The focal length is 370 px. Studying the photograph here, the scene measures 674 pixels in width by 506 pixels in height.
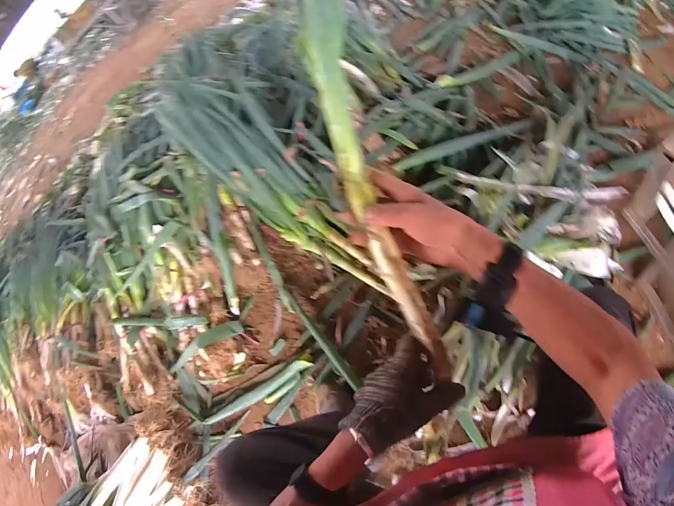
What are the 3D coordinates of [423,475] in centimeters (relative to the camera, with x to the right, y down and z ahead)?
(11.6, 28.1, 39.3)

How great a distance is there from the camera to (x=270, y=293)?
966 millimetres

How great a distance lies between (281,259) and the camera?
3.251 feet

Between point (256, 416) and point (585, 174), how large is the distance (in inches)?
39.90

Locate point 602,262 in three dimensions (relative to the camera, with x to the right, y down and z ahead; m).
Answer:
(0.569, 0.023, 0.625)

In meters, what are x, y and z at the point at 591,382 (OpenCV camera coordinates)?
(0.240, 0.119, 0.263)

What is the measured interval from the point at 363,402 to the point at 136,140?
1.227 metres

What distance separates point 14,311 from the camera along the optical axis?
1194mm

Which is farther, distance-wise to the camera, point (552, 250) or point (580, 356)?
point (552, 250)

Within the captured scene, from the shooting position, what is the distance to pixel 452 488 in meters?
0.355

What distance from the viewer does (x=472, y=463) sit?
389mm

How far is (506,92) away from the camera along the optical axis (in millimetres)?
943

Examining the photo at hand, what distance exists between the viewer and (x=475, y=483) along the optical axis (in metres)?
0.348

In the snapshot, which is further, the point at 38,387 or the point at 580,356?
the point at 38,387

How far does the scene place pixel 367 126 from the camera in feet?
3.041

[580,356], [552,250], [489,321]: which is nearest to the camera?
[580,356]

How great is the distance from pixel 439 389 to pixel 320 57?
1.341ft

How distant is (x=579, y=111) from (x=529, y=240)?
470mm

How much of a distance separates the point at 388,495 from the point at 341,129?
17.50 inches

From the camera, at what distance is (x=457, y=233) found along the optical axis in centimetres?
33.6

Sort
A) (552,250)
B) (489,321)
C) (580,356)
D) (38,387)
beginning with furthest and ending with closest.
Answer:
(38,387)
(552,250)
(489,321)
(580,356)

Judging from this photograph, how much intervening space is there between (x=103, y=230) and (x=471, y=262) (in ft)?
3.938
